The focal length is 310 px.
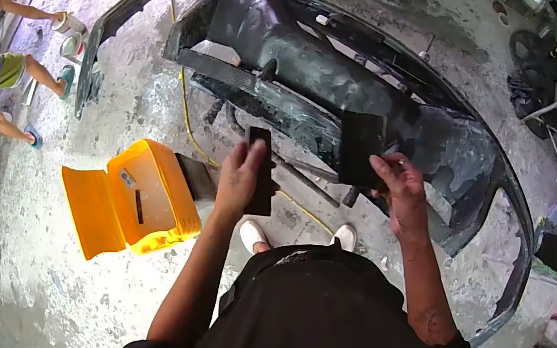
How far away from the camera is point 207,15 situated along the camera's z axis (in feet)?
2.400

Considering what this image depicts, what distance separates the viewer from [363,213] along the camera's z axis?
4.625ft

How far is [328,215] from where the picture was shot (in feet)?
4.724

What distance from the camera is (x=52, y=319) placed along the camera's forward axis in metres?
1.710

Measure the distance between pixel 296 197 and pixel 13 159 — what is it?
2.326 meters

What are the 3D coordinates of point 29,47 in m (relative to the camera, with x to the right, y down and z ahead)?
(-2.162, -1.254, 1.965)

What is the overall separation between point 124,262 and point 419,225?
1.678 m

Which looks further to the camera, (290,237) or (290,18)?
(290,237)

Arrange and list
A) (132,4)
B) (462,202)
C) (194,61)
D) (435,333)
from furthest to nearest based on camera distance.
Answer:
(132,4) → (194,61) → (462,202) → (435,333)

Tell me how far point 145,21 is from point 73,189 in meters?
1.387

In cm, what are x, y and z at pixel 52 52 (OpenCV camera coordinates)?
(-184.0, -111.3, 196.9)

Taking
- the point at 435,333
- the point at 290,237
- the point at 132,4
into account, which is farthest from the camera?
the point at 290,237

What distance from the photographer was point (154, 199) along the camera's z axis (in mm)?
1162

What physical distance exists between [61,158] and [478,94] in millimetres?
2672

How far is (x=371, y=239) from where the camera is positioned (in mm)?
1401

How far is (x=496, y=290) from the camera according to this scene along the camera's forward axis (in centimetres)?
121.3

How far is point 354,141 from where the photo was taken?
46.0cm

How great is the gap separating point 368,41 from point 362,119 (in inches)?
13.29

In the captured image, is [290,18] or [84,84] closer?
[290,18]

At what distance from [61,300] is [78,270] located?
354mm

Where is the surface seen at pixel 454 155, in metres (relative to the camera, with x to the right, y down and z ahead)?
(0.414, -0.054, 0.644)

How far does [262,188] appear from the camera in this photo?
503 millimetres
